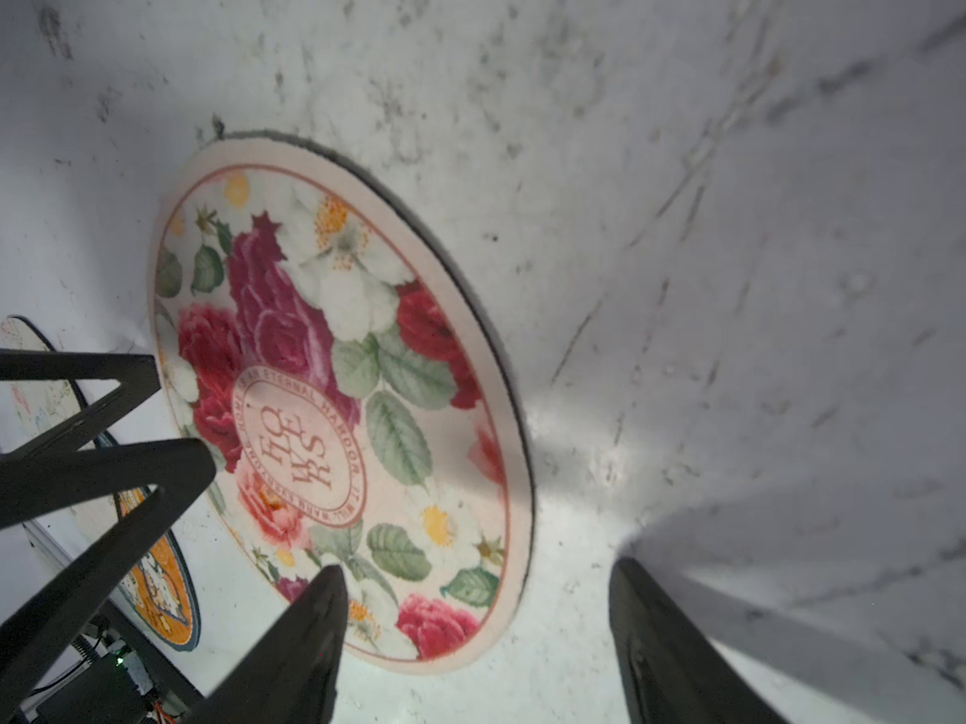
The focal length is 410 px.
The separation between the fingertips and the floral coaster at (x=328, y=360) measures seven centimetres.
